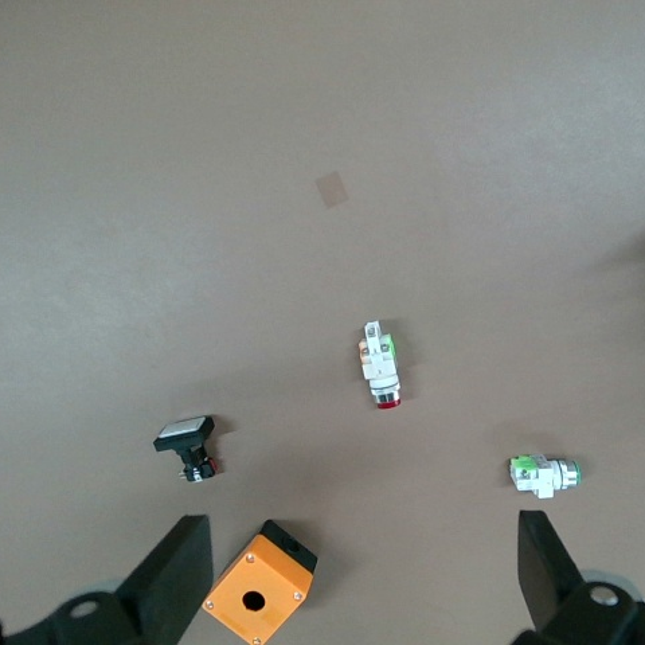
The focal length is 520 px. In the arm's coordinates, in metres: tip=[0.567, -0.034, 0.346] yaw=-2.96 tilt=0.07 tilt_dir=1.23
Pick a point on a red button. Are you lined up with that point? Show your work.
Red button: at (380, 366)
Spot straight below the gripper: (403, 336)
Error right in the image ≈ -0.020 m
Error up in the image ≈ -0.021 m
Image right, in the arm's axes = (cos(yaw), sin(yaw)) = (cos(-2.96), sin(-2.96)) = (-0.984, -0.181)
Image up, in the arm's axes = (-sin(yaw), cos(yaw)) = (0.181, -0.984)
Move = error right · image right + error up · image up = -0.020 · (-0.984, -0.181) + (-0.021) · (0.181, -0.984) = (0.016, 0.024) m
Goal = tip + move = (0.567, -0.034) + (0.016, 0.024) = (0.583, -0.010) m
Distance to move = √(0.016² + 0.024²) = 0.029 m
Lined up (within 0.02 m)? 0.029 ≥ 0.02, so no
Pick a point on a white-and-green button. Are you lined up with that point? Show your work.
White-and-green button: at (544, 475)
Spot straight below the gripper: (403, 336)
Error right in the image ≈ 0.134 m
Error up in the image ≈ -0.131 m
Image right, in the arm's axes = (cos(yaw), sin(yaw)) = (cos(-2.96), sin(-2.96)) = (-0.984, -0.181)
Image up, in the arm's axes = (-sin(yaw), cos(yaw)) = (0.181, -0.984)
Move = error right · image right + error up · image up = 0.134 · (-0.984, -0.181) + (-0.131) · (0.181, -0.984) = (-0.156, 0.105) m
Goal = tip + move = (0.567, -0.034) + (-0.156, 0.105) = (0.411, 0.071) m
Distance to move = √((-0.156)² + 0.105²) = 0.188 m
Lined up (within 0.02 m)? 0.188 ≥ 0.02, so no
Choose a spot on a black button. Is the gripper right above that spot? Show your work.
Black button: at (188, 446)
Spot straight below the gripper: (403, 336)
Error right in the image ≈ -0.210 m
Error up in the image ≈ -0.100 m
Image right, in the arm's axes = (cos(yaw), sin(yaw)) = (cos(-2.96), sin(-2.96)) = (-0.984, -0.181)
Image up, in the arm's axes = (-sin(yaw), cos(yaw)) = (0.181, -0.984)
Move = error right · image right + error up · image up = -0.210 · (-0.984, -0.181) + (-0.100) · (0.181, -0.984) = (0.189, 0.136) m
Goal = tip + move = (0.567, -0.034) + (0.189, 0.136) = (0.756, 0.102) m
Distance to move = √(0.189² + 0.136²) = 0.233 m
Lined up (within 0.02 m)? 0.233 ≥ 0.02, so no
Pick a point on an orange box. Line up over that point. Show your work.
Orange box: at (260, 589)
Spot straight below the gripper: (403, 336)
Error right in the image ≈ -0.139 m
Error up in the image ≈ -0.230 m
Image right, in the arm's axes = (cos(yaw), sin(yaw)) = (cos(-2.96), sin(-2.96)) = (-0.984, -0.181)
Image up, in the arm's axes = (-sin(yaw), cos(yaw)) = (0.181, -0.984)
Move = error right · image right + error up · image up = -0.139 · (-0.984, -0.181) + (-0.230) · (0.181, -0.984) = (0.095, 0.251) m
Goal = tip + move = (0.567, -0.034) + (0.095, 0.251) = (0.662, 0.217) m
Distance to move = √(0.095² + 0.251²) = 0.268 m
Already lined up (within 0.02 m)? 0.268 ≥ 0.02, so no
